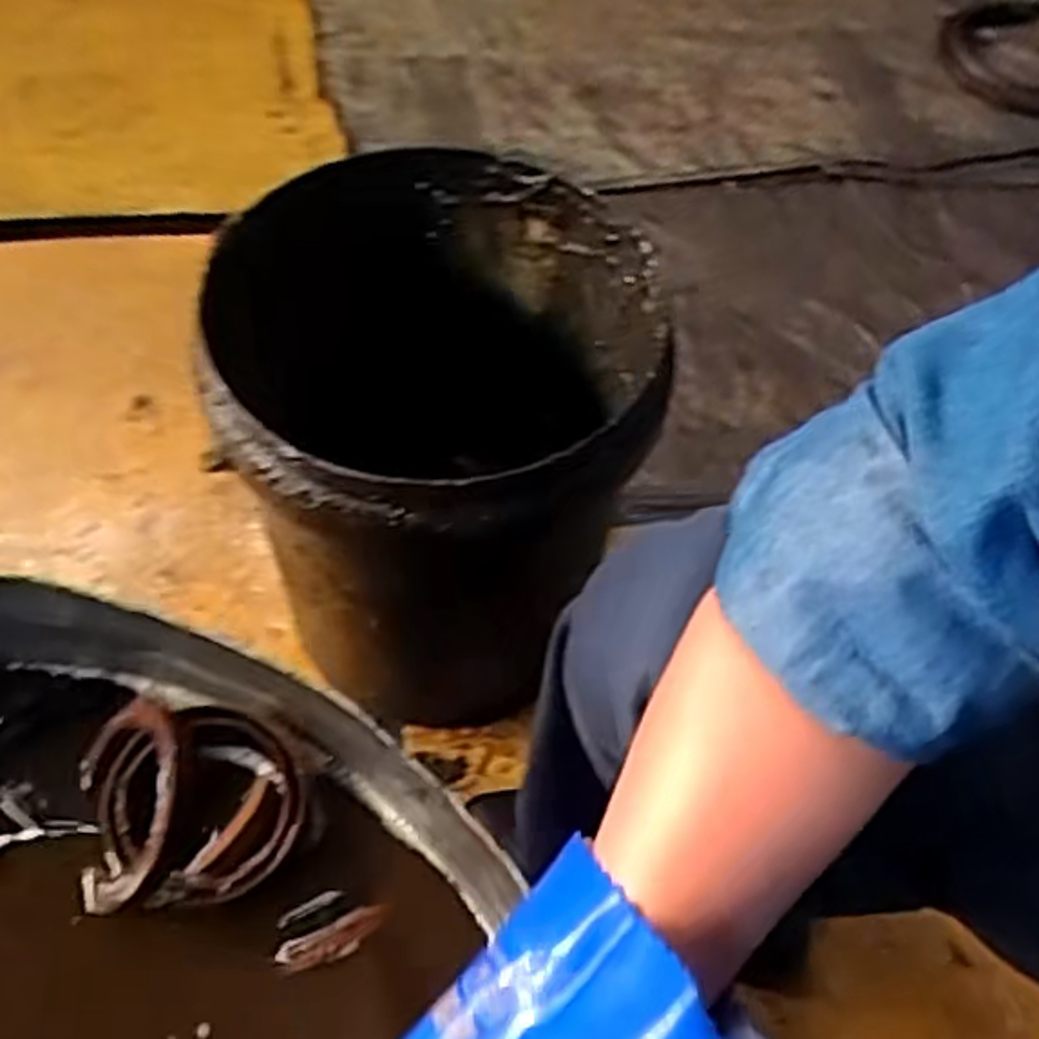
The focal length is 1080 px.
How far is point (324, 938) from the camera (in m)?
0.459
